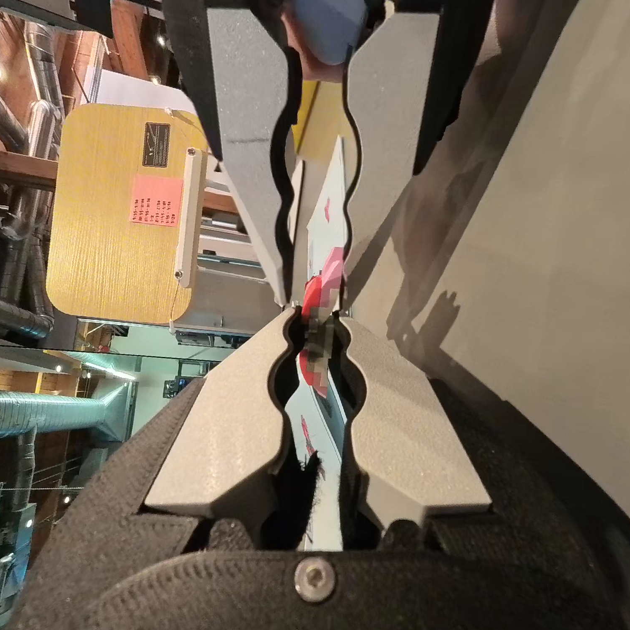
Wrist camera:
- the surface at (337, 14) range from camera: 5.0 in
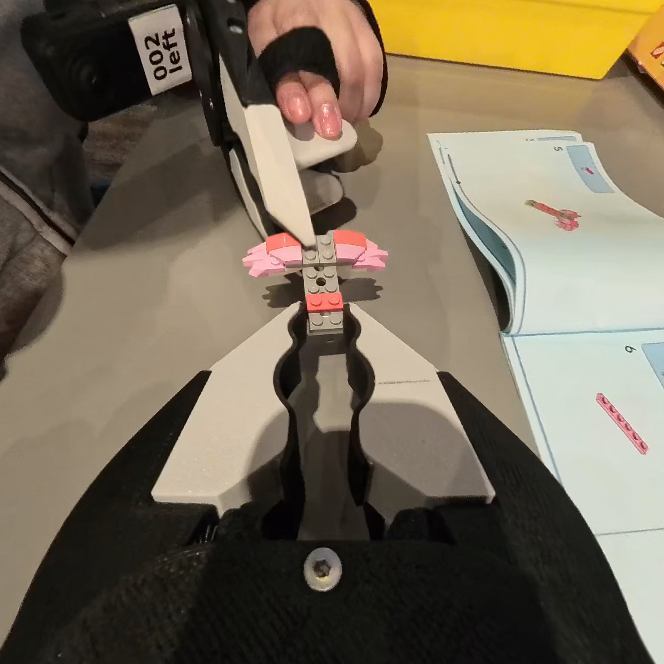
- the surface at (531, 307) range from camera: 7.1 in
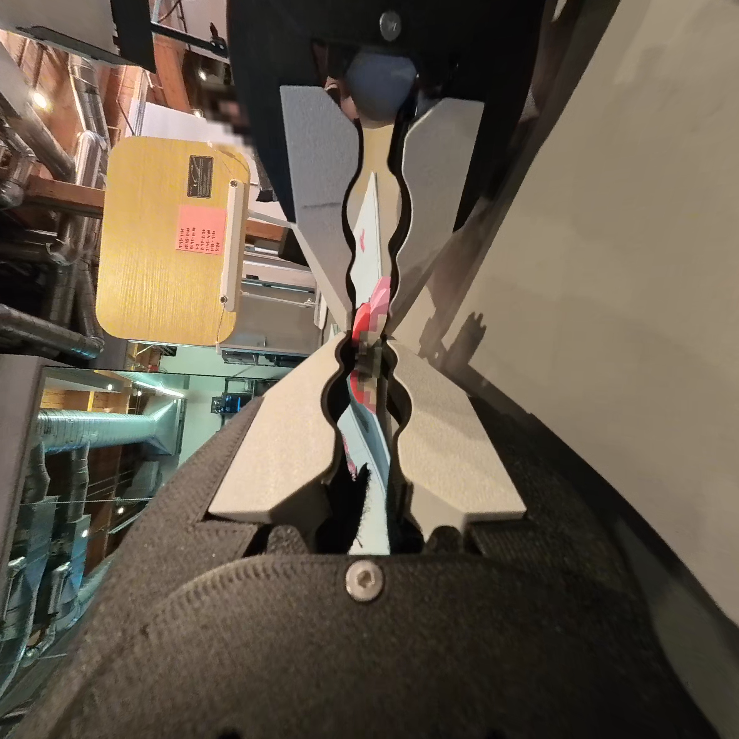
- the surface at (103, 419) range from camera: 156.8 in
